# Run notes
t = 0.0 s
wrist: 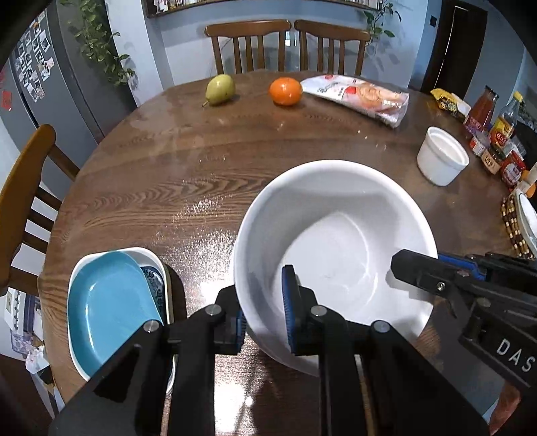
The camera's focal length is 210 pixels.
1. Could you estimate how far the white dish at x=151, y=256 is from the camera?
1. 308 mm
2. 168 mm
2.
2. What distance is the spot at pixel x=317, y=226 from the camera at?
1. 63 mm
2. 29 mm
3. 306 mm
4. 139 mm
4.
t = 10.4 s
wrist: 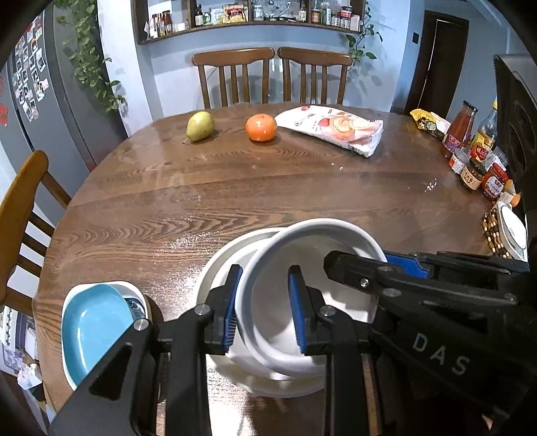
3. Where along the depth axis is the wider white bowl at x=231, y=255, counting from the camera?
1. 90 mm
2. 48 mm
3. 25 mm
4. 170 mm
4.
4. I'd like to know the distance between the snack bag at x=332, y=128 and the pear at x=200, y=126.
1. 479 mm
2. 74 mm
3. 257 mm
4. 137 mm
3.
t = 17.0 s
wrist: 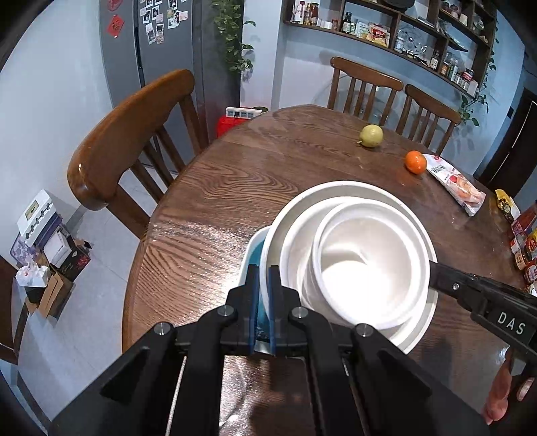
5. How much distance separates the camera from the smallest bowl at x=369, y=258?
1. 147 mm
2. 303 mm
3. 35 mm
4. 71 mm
1.
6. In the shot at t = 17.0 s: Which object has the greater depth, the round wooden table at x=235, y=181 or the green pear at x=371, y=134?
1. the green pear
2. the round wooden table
1.
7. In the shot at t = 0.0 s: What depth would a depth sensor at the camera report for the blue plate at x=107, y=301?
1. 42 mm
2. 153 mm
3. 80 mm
2.
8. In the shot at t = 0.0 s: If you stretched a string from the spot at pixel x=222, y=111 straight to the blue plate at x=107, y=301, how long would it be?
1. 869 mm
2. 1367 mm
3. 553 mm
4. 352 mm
4.
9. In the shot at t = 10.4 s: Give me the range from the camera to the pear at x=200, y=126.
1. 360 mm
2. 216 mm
1.
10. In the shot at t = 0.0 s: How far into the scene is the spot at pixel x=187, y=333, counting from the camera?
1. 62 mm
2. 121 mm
1.
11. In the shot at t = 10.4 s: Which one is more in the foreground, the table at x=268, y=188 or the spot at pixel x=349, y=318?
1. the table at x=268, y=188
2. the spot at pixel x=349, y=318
2.
